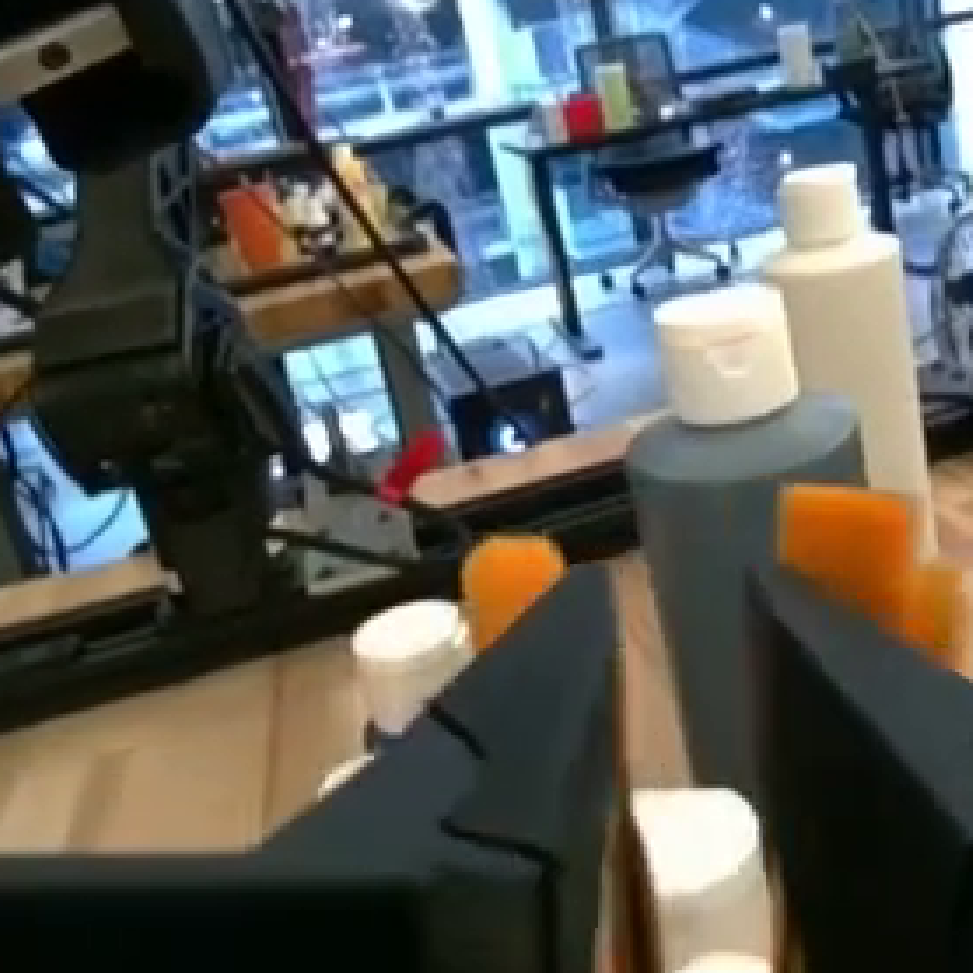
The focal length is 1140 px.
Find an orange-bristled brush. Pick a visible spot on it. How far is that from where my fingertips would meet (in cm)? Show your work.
Where the fingertips would meet: pixel (703, 621), depth ≈ 10.9 cm
Orange-bristled brush: pixel (516, 561), depth ≈ 12.0 cm
Forward = object depth - fingertip depth = 12.0 - 10.9 = 1.1 cm
Right of the fingertips ≈ -1.9 cm
Down from the fingertips ≈ -0.4 cm
Distance = √(forward² + right² + down²) = √(1.1² + (-1.9)² + (-0.4)²) = 2.2 cm
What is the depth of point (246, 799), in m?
0.390
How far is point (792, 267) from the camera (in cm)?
39.1
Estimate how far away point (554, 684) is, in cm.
7.9
